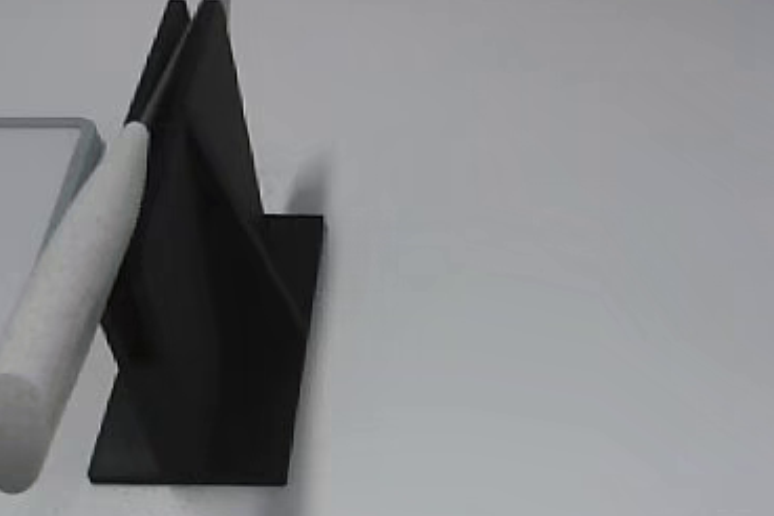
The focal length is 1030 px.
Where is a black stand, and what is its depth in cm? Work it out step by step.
Pixel: (206, 319)
Edge pixels: (186, 483), (238, 85)
Apparent size = √((238 - 186)² + (483 - 85)²) = 401 px
True size ≈ 16.8 cm
Depth = focal length × true size / apparent size = 1030 × 16.8 / 401 = 43.2 cm
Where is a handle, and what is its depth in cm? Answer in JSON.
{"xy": [26, 389], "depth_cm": 25.1}
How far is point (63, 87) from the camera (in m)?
0.56
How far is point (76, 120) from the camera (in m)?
0.54
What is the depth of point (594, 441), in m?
0.42
